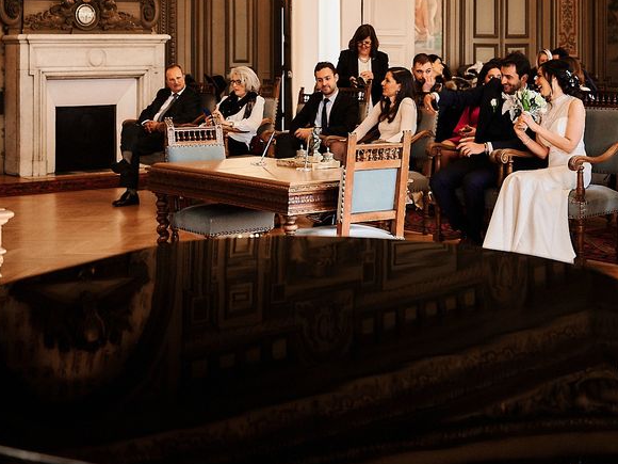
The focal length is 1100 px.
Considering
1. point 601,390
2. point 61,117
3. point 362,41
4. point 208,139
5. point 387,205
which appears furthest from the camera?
point 61,117

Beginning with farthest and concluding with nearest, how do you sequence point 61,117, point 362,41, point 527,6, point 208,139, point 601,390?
point 527,6 > point 61,117 > point 362,41 > point 208,139 > point 601,390

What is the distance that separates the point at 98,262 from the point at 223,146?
4.33 meters

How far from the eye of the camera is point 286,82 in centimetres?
1297

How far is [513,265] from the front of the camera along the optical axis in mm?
2706

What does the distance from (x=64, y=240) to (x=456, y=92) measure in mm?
2966

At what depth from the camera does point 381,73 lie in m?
9.47

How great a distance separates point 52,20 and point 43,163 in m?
1.48

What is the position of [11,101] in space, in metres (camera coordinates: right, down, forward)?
(-3.02, -1.32, 11.17)

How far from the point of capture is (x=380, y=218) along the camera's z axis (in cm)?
559

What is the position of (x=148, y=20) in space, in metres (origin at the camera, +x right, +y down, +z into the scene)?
(-1.75, -2.30, 11.97)

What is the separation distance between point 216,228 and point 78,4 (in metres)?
6.10

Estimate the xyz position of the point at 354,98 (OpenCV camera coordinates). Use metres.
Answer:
(0.34, -1.00, 8.29)

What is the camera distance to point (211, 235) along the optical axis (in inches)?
242

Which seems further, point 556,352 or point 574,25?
point 574,25

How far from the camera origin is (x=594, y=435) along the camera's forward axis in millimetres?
1611

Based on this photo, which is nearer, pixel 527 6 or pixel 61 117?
pixel 61 117

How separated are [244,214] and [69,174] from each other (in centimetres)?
558

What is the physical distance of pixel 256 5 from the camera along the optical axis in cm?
1269

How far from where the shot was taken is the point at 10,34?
11130 millimetres

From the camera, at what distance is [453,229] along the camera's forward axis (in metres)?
7.27

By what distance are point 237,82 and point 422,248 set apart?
673cm

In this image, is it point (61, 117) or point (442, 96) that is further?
point (61, 117)
